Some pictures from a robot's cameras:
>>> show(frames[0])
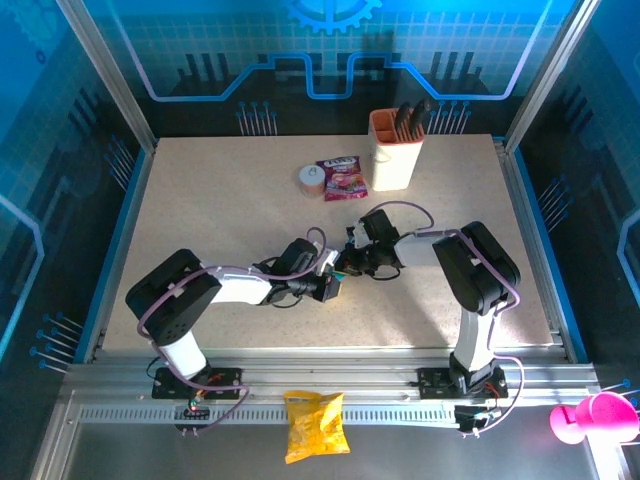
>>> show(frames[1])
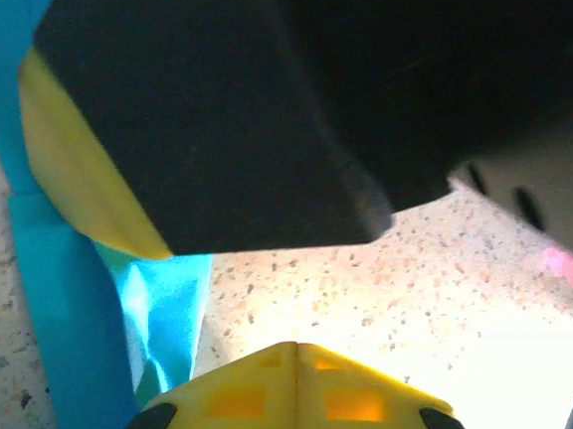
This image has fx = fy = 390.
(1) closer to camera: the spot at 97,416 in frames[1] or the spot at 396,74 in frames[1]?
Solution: The spot at 396,74 in frames[1]
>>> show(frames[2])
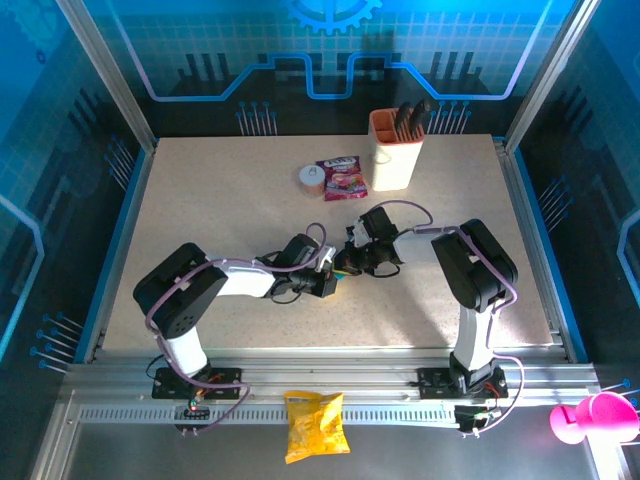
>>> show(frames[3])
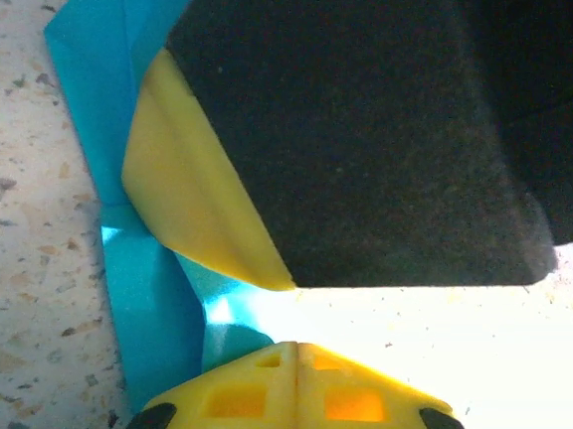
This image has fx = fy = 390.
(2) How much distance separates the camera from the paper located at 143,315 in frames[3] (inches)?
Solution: 3.1 inches
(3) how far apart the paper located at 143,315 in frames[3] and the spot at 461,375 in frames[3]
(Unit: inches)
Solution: 4.2 inches
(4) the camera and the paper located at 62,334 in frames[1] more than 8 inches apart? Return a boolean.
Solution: False
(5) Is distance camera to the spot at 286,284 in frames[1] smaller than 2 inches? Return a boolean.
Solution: False
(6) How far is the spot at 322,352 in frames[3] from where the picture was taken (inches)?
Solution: 3.3 inches
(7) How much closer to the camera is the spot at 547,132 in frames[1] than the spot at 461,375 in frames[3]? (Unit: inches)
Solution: 3.7 inches
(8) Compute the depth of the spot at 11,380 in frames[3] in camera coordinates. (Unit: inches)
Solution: 2.7 inches
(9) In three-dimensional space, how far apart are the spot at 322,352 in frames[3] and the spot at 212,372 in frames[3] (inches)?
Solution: 1.0 inches
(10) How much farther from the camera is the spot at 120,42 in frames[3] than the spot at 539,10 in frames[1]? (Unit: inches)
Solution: 1.9 inches
